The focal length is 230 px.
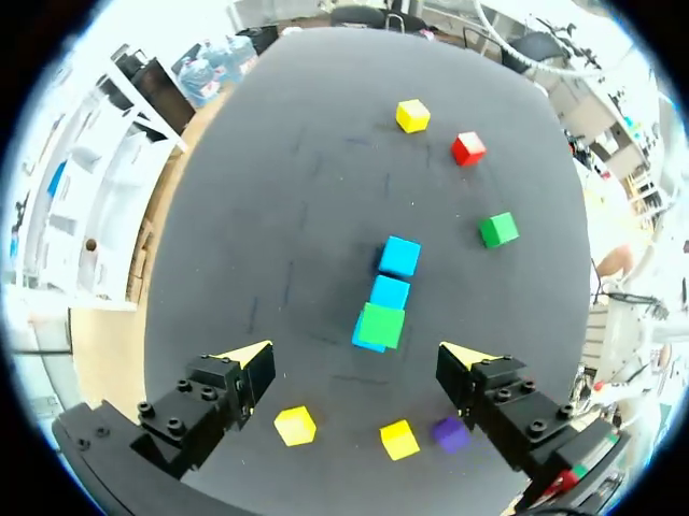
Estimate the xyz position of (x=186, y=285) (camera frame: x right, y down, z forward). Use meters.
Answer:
(-0.208, 0.028, 0.224)

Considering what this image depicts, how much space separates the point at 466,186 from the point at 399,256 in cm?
13.9

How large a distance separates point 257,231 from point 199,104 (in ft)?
6.224

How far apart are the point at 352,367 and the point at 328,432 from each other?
8.9 cm

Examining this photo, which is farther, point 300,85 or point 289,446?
point 300,85

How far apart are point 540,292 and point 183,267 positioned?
1.523ft

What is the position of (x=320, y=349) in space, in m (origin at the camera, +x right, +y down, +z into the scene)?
(-0.035, 0.088, 0.216)

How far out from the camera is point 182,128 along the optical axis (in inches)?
43.36

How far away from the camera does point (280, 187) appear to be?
0.244 metres

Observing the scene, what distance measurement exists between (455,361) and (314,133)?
28.7 cm

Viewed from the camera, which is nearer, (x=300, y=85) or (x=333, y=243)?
(x=333, y=243)

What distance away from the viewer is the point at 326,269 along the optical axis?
0.229 m

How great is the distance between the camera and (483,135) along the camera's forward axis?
0.852 feet

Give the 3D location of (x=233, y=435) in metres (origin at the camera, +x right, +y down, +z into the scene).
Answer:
(-0.155, 0.221, 0.193)

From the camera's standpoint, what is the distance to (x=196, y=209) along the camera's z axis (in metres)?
0.240

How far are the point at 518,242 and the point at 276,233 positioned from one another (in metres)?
0.294

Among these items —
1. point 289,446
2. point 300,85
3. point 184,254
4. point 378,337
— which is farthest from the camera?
point 300,85

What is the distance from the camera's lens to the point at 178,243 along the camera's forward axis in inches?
9.13

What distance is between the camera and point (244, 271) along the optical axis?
0.749 ft

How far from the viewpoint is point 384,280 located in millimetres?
198

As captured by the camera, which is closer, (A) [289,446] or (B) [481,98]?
(A) [289,446]

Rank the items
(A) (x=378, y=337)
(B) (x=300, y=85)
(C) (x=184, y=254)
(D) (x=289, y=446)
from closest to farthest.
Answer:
(A) (x=378, y=337) < (D) (x=289, y=446) < (C) (x=184, y=254) < (B) (x=300, y=85)

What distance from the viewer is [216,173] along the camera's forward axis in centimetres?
24.8
